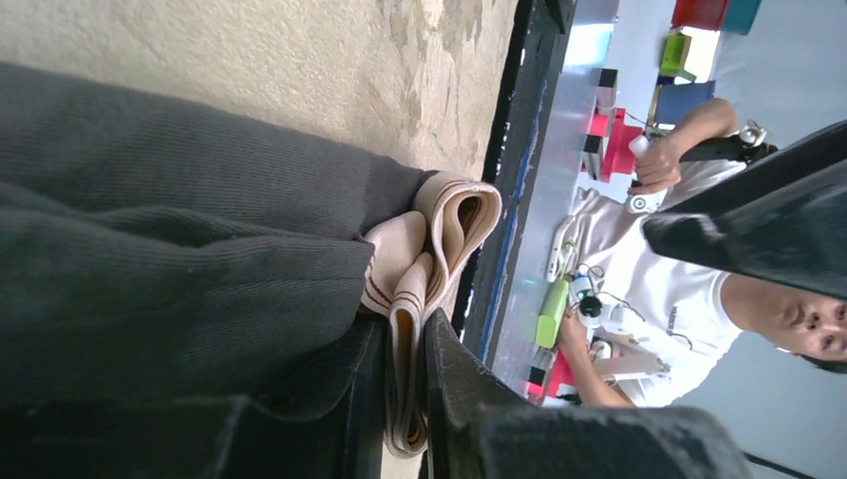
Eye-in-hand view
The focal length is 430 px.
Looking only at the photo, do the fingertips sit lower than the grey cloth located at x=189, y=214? Yes
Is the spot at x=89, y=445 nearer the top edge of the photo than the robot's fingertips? No
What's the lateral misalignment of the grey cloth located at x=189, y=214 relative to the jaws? Left: 32 millimetres
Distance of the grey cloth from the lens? Roughly 70 millimetres
